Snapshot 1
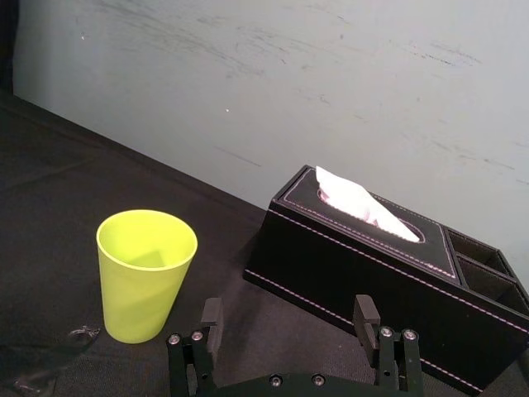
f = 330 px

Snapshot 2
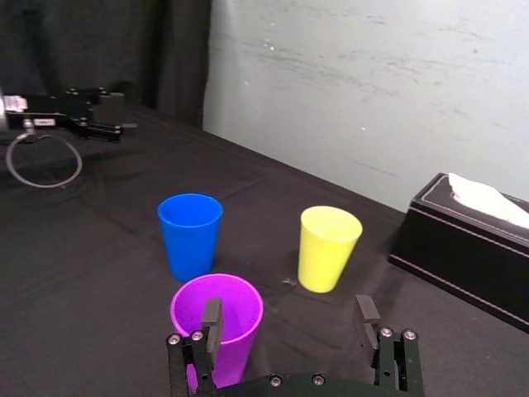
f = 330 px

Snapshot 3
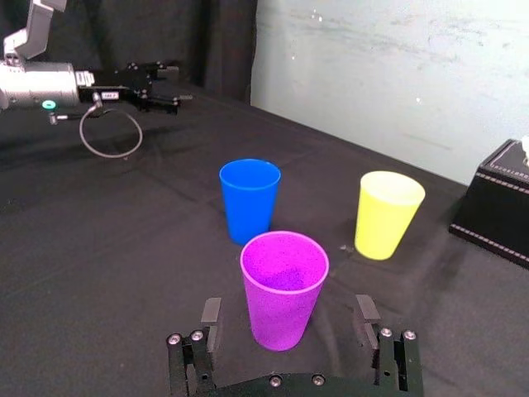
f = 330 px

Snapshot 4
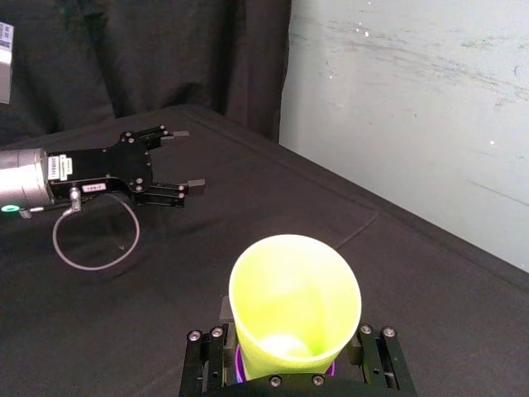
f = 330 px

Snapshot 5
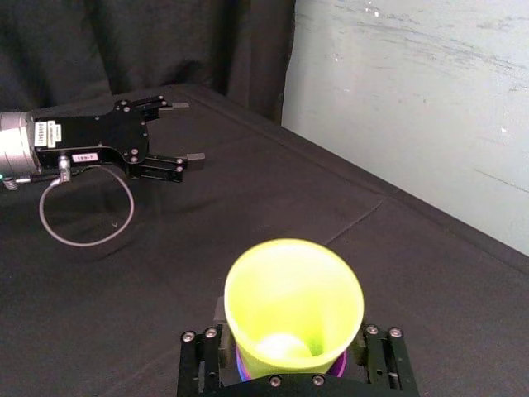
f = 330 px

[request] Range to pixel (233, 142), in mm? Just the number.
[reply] 571
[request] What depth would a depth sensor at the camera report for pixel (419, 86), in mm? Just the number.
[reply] 664
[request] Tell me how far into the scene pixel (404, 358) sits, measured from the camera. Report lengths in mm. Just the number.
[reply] 142
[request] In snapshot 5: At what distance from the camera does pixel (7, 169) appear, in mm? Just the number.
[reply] 278
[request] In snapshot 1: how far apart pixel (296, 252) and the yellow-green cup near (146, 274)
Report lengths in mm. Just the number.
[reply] 145
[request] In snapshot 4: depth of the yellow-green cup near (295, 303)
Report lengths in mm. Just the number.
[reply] 180
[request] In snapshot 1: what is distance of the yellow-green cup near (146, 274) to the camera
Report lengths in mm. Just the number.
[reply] 191
